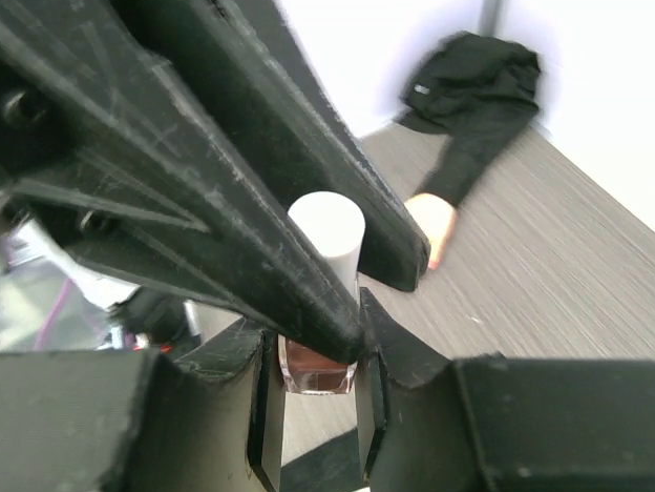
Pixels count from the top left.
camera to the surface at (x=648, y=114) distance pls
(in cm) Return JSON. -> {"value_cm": 61.1}
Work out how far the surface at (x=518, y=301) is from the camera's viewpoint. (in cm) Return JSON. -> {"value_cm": 59.4}
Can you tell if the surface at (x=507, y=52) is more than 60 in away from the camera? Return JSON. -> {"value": false}
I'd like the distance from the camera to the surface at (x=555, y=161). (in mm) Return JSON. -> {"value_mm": 735}
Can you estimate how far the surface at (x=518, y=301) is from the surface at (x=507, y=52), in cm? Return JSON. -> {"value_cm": 45.9}
